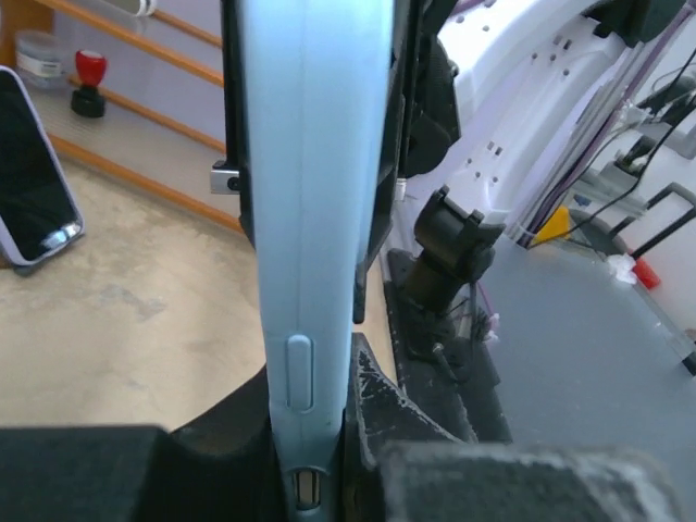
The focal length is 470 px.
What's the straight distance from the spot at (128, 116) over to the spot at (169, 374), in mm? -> 443mm
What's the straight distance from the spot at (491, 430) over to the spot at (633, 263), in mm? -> 643mm
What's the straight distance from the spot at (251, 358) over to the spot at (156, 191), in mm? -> 242mm
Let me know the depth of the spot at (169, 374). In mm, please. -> 378mm
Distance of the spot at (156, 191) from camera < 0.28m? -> nope
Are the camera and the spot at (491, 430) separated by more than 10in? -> yep
